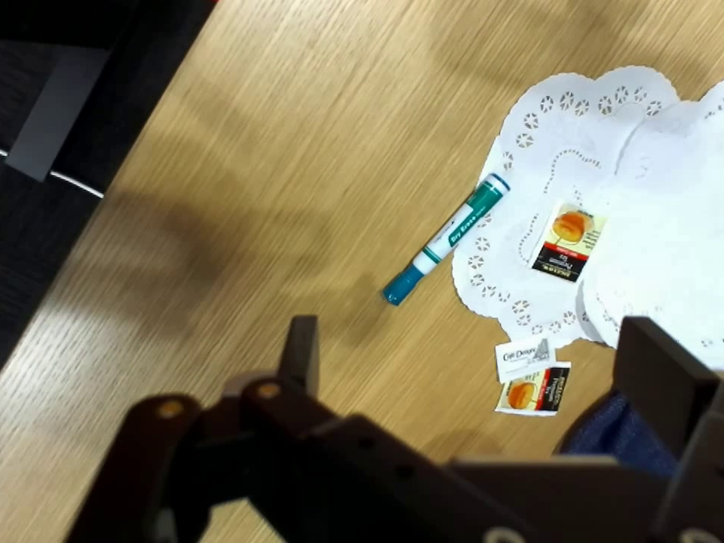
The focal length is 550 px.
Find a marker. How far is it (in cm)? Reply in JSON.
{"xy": [445, 240], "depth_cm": 42.7}
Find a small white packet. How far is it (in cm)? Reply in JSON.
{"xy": [526, 357], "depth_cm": 49.5}
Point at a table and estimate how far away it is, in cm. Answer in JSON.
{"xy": [297, 151], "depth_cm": 40.6}
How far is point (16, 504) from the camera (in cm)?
45.8
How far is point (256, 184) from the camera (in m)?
0.41
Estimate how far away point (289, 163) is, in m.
0.41
